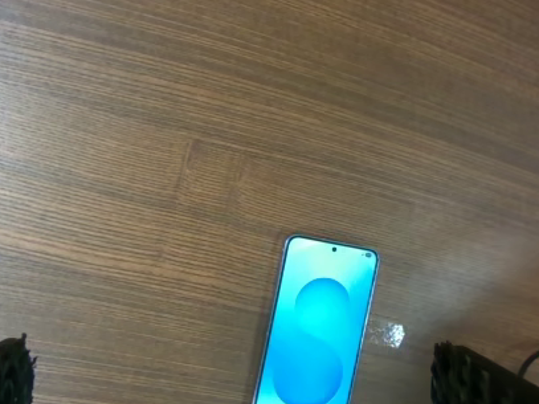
**side-to-side offset of the phone at (329,269) from fingertips
Reply in plain English.**
My estimate is 62 mm to the right.

**How far in front of the end effector tip, along its axis, is the phone at (329,269)? Reply in plain English.**
Something like 182 mm.

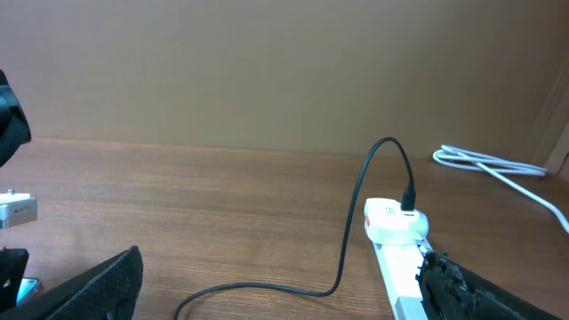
**side-to-side offset of the phone at (30,285) from fingertips
Reply in plain English.**
My estimate is 256 mm to the left.

**How far in front of the end effector tip, along its axis, is the phone at (30,285)? Reply in plain English.**
Something like 138 mm.

